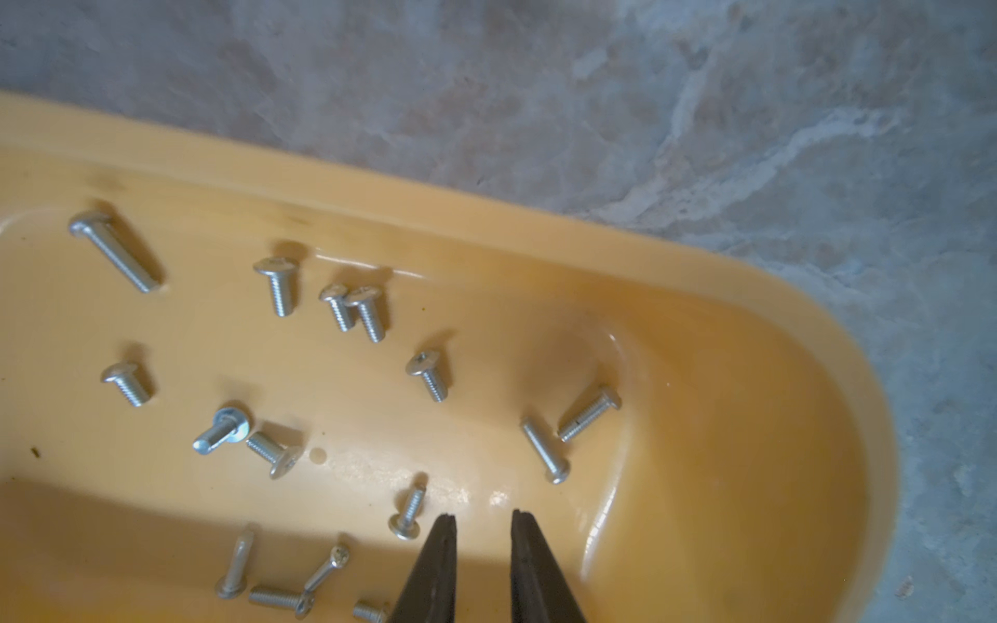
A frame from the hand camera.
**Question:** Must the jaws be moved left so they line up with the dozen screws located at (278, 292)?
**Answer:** Yes.

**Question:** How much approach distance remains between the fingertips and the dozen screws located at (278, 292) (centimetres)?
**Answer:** 3.8 cm more.

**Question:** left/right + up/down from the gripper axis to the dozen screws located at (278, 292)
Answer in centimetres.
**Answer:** Move the gripper 6.4 cm to the left and 4.9 cm up.

